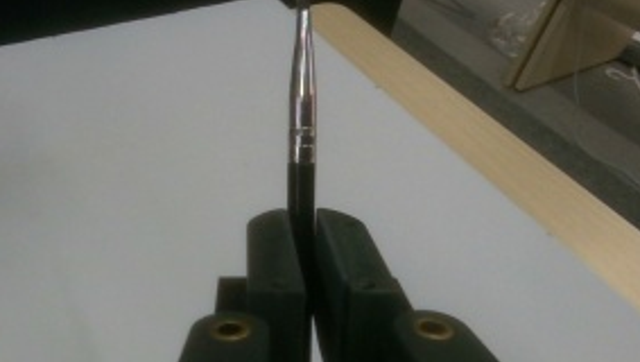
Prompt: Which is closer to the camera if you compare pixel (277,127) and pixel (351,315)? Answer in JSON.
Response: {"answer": "pixel (351,315)"}

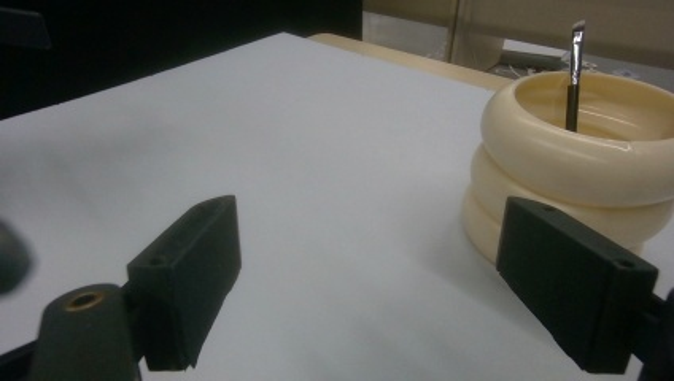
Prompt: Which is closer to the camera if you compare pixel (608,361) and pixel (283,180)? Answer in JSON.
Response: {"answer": "pixel (608,361)"}

